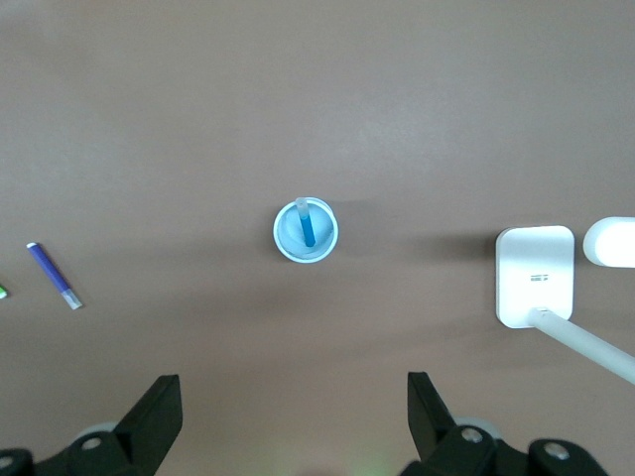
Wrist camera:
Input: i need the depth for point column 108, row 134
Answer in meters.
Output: About 0.617 meters
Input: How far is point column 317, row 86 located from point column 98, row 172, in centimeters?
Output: About 38.4 centimeters
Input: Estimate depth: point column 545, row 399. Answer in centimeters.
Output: About 66.7 centimeters
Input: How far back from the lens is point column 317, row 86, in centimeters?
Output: About 59.7 centimeters
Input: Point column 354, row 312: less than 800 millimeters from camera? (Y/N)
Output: Y
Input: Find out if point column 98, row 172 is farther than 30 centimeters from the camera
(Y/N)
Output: Y
